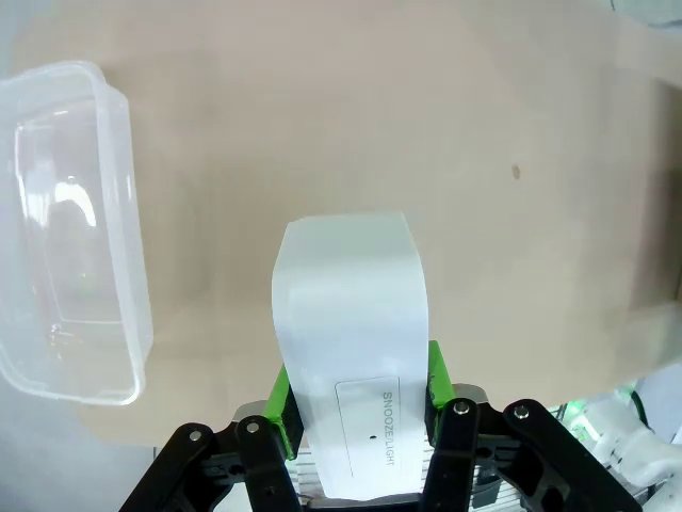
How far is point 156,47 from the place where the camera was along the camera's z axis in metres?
0.324

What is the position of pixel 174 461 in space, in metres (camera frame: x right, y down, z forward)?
(-0.046, 0.056, 0.091)

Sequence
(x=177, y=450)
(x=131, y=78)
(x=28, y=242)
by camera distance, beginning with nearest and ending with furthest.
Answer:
1. (x=177, y=450)
2. (x=131, y=78)
3. (x=28, y=242)

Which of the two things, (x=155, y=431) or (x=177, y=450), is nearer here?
(x=177, y=450)

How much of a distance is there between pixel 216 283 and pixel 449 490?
371 millimetres

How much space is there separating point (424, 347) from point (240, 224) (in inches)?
12.19

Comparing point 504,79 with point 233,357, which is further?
point 233,357

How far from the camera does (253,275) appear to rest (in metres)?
0.409

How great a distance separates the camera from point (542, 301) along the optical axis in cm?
45.7

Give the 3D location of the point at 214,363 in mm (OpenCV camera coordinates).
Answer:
(-150, 123, 436)

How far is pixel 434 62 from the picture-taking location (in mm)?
359

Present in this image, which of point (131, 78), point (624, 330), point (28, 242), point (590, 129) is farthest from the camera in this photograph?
point (624, 330)

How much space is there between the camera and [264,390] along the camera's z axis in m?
0.454

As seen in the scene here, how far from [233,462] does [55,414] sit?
1.844 meters

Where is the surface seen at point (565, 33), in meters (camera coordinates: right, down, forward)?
(0.276, -0.277, 0.356)

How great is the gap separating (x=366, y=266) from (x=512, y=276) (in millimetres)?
387

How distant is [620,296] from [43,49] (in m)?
0.844

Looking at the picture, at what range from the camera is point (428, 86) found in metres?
0.367

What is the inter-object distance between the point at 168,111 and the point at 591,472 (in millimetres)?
418

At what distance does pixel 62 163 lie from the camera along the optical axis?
0.346 m

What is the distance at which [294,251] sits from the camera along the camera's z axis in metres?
0.123

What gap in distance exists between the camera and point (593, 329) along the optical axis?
1.583 feet
